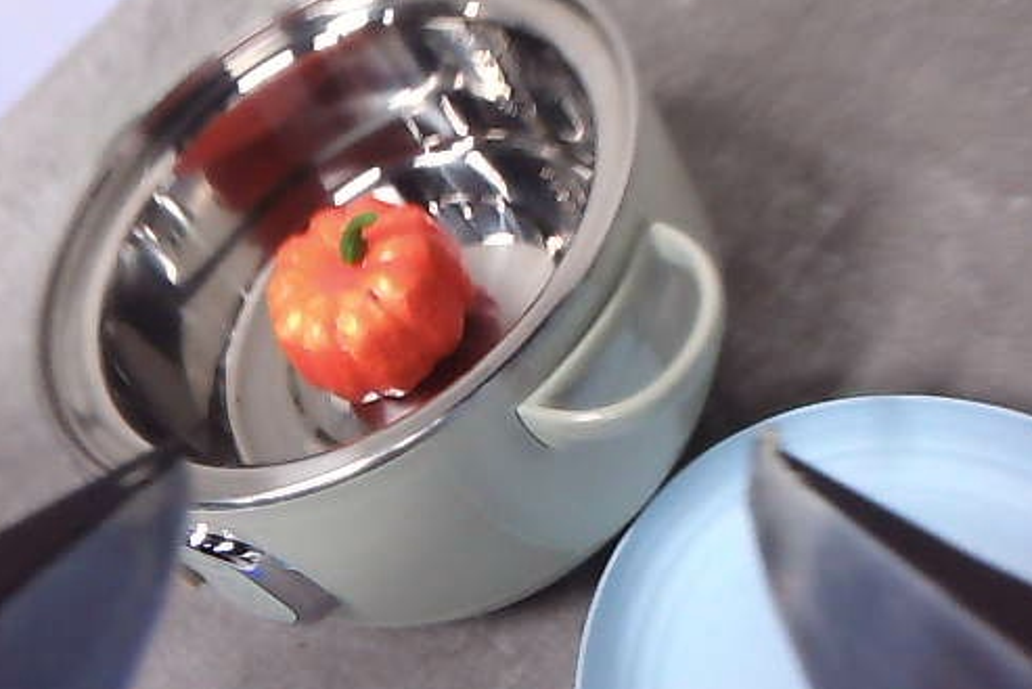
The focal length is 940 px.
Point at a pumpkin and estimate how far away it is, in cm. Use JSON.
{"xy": [367, 285], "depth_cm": 33.9}
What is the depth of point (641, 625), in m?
0.330
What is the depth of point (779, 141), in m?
0.431
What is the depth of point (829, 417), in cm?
32.7
